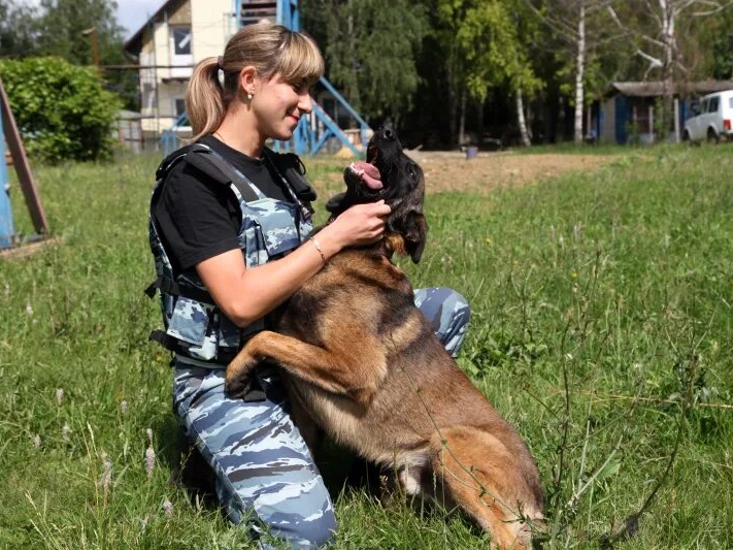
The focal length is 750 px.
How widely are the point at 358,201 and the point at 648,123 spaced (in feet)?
127

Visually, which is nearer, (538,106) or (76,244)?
(76,244)

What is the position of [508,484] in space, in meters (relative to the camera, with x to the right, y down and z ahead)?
(0.47, 0.69, 2.48)

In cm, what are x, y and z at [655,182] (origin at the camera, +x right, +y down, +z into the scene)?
(362, -116, 941)

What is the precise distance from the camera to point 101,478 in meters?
2.68

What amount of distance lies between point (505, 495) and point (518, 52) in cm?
3854

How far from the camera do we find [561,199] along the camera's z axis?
851cm

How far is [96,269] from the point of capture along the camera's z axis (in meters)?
5.81

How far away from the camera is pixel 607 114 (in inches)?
1664

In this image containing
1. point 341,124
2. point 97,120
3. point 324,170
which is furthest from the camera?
point 341,124

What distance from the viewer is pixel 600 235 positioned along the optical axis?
21.1 feet

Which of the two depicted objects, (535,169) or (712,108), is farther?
(712,108)

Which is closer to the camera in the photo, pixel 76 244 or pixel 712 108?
pixel 76 244

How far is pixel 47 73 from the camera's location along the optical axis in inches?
701

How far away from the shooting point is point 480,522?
8.20ft

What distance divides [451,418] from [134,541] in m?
1.14

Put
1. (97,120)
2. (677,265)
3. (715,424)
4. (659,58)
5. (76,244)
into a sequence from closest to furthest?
(715,424) → (677,265) → (76,244) → (97,120) → (659,58)

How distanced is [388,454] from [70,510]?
1.16 metres

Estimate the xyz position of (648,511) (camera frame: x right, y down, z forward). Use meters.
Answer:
(1.01, 0.84, 2.67)

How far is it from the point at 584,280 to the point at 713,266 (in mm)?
999

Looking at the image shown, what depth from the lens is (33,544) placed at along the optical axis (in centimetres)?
247

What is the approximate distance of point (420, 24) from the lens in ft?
124

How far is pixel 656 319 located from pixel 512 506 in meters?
2.10
